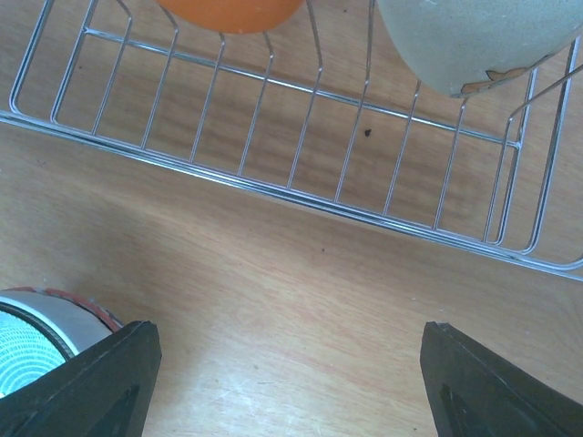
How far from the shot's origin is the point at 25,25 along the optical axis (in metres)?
0.246

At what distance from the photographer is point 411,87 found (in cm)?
24.5

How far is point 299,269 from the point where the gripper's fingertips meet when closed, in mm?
137

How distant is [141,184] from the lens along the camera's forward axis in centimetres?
23.6

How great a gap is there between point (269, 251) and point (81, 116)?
15.6cm

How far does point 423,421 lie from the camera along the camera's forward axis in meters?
0.223

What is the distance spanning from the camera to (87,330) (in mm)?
151

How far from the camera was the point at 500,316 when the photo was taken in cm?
23.1

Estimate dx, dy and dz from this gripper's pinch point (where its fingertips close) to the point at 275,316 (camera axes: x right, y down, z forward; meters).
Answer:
(-0.009, 0.030, 0.134)

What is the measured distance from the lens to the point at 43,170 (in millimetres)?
236

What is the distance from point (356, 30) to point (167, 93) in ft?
0.454

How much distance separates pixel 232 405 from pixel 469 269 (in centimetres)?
17.5

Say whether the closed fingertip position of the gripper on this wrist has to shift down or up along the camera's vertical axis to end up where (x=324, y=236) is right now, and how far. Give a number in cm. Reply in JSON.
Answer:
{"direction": "up", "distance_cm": 2.1}

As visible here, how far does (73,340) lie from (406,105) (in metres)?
0.232

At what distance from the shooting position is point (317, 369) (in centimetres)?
22.6

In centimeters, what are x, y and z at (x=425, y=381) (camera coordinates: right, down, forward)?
(3.6, 4.3, 9.3)

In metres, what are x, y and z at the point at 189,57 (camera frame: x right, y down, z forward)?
(-0.068, -0.108, 0.244)

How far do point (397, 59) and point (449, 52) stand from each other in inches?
3.96

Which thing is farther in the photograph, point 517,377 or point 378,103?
point 378,103

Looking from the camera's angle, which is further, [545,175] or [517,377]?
[545,175]

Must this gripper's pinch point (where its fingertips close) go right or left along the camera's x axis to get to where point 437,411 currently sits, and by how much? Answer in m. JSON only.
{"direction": "right", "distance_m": 0.035}

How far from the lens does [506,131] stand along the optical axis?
0.242 meters

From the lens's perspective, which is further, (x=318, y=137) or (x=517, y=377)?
(x=318, y=137)

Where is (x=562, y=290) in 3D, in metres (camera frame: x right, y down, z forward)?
(0.180, 0.049, 0.232)

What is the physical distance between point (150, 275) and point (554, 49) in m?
0.244
